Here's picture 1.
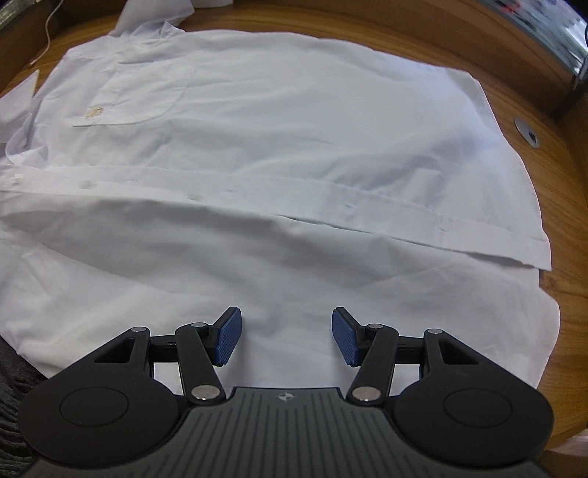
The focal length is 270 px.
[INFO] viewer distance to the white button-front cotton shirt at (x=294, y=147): 20.7cm
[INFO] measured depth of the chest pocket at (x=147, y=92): 22.8cm
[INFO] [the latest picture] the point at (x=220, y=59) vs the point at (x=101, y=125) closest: the point at (x=101, y=125)
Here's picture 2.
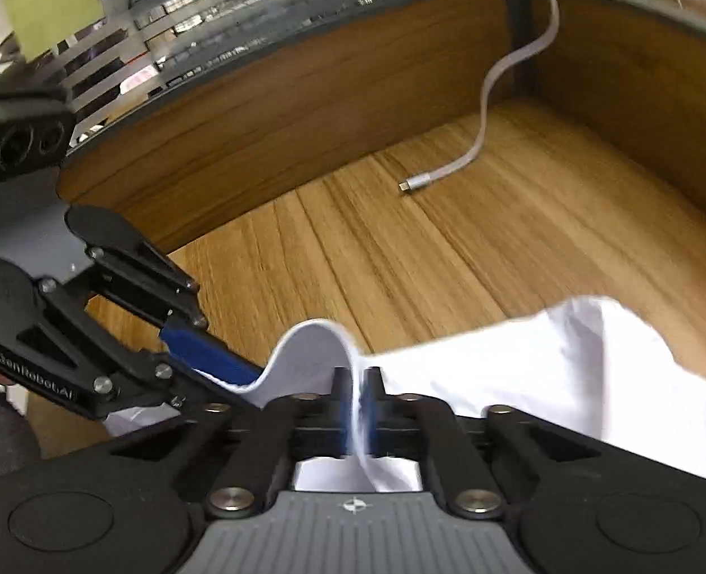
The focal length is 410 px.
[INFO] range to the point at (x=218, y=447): 7.6cm
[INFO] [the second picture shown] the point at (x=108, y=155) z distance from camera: 30.9cm
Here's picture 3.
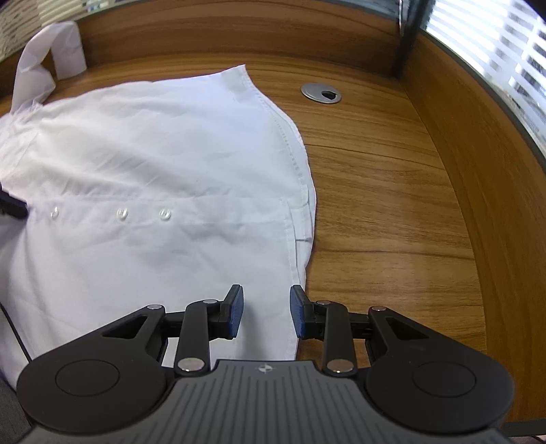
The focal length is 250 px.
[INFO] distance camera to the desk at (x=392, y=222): 21.8cm
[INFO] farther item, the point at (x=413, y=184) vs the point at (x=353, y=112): the point at (x=353, y=112)
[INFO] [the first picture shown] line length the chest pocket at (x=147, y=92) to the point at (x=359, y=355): 29.9cm
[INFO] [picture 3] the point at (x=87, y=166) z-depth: 22.2cm
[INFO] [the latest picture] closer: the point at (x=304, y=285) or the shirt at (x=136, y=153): the point at (x=304, y=285)
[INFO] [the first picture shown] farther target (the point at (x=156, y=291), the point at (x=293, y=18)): the point at (x=293, y=18)
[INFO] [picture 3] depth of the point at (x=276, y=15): 32.0cm
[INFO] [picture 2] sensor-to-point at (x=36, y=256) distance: 13.4cm
